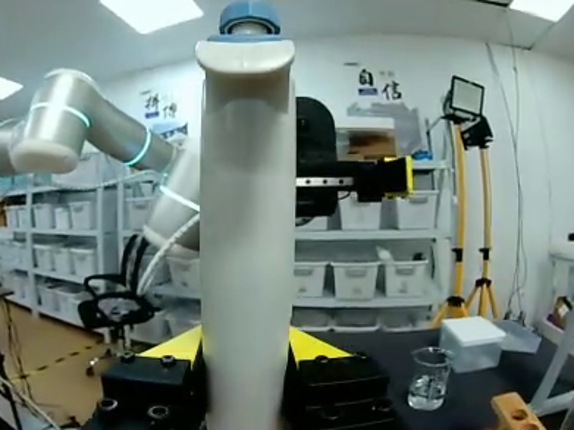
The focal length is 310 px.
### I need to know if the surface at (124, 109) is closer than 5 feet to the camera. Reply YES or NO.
NO

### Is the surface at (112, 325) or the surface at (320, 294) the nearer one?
the surface at (112, 325)

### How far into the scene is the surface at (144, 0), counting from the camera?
5.4 feet

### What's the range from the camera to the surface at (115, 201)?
7.6 feet

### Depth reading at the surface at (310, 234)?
6.2 feet

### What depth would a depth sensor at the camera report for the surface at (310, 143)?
0.9 feet

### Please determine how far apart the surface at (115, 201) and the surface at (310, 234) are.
5.4 feet

